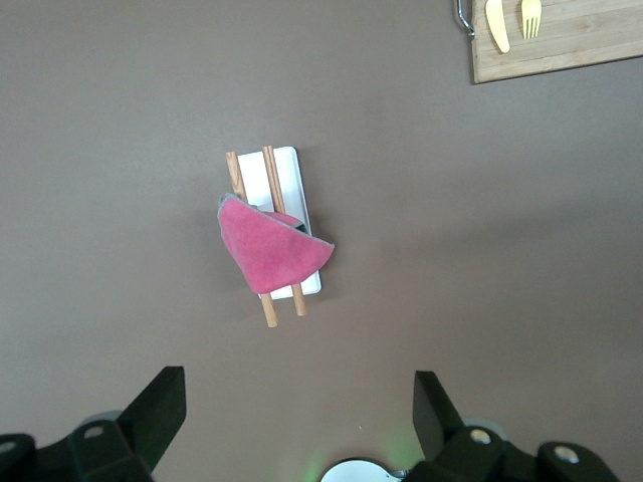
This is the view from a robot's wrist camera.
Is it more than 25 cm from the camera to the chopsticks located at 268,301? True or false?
true
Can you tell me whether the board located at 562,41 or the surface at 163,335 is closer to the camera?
the board located at 562,41
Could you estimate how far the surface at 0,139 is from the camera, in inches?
roughly 24.1 in
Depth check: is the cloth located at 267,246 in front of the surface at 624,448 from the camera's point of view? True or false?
true
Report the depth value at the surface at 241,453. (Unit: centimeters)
roughly 72.5 cm
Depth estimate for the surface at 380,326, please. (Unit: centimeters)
roughly 66.2 cm
